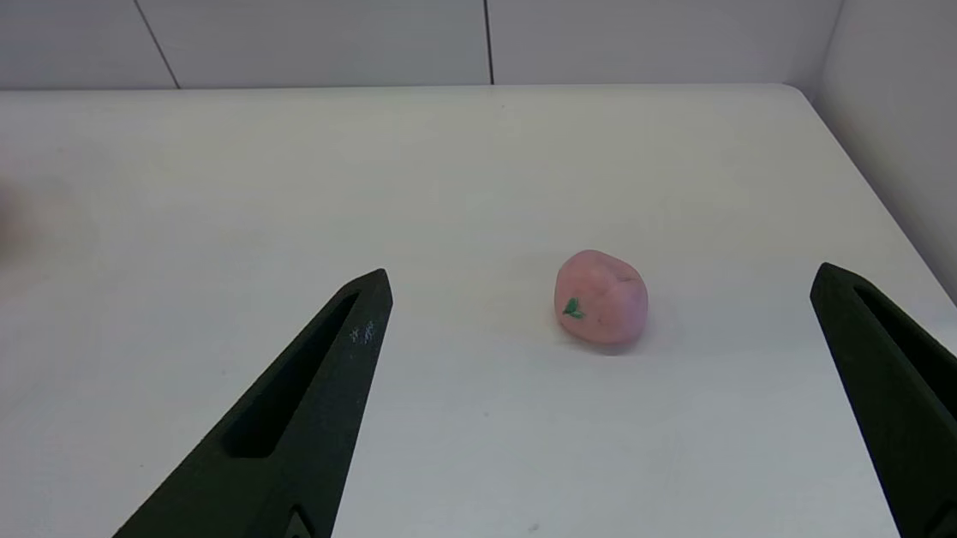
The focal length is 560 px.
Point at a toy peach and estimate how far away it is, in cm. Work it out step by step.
Position in the image: (601, 297)
Edges: (556, 282), (647, 320)
Size in the image = √((647 - 556)² + (320 - 282)²) = 99 px
Physical size ≈ 5.8 cm
Depth = focal length · physical size / size in the image = 560 · 5.8 / 99 = 32.8 cm
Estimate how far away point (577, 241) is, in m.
0.421
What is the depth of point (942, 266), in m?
0.421
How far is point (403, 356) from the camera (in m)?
0.336
